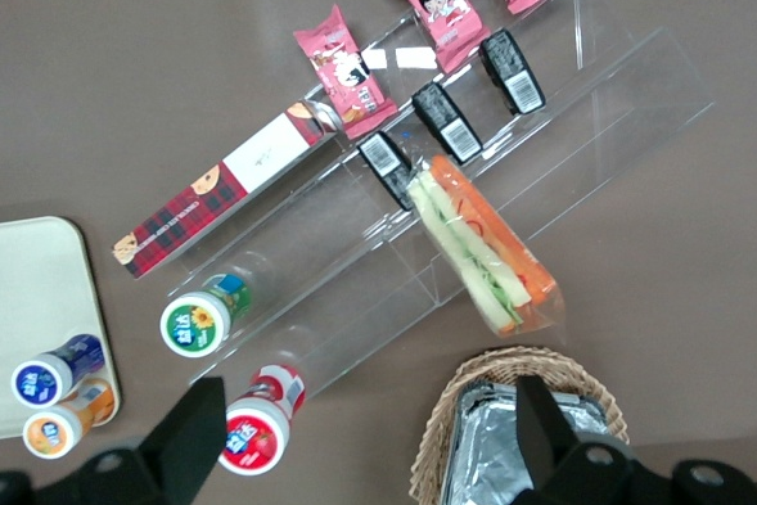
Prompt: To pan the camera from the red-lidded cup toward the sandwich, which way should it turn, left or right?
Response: right

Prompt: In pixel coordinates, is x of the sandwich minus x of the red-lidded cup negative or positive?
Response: positive

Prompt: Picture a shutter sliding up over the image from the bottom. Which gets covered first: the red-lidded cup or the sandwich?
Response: the red-lidded cup

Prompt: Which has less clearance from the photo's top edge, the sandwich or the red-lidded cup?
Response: the sandwich

